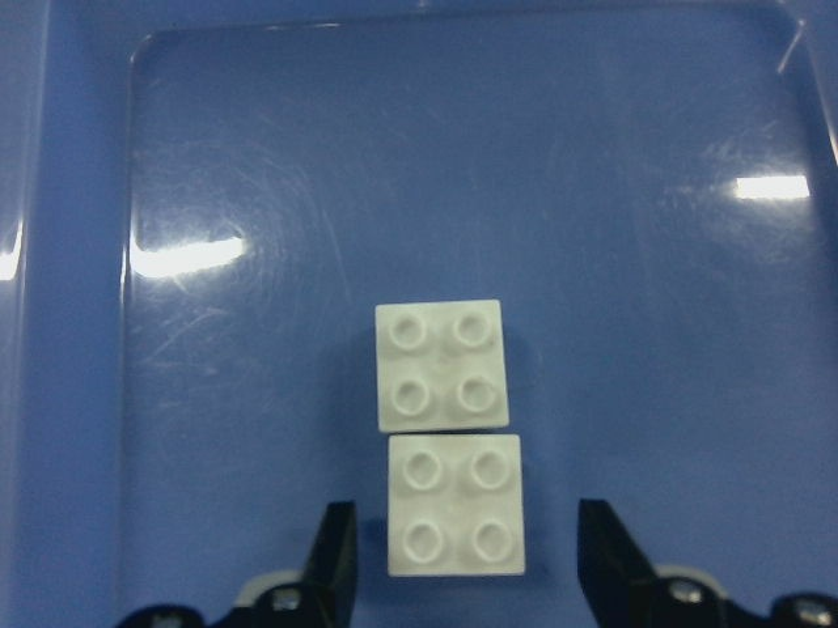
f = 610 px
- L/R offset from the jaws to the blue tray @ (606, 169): right: 4 centimeters
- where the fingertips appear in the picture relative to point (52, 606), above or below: above
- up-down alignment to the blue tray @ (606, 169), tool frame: up: 10 centimeters
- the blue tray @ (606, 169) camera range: 18 centimeters
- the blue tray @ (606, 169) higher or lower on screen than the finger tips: higher
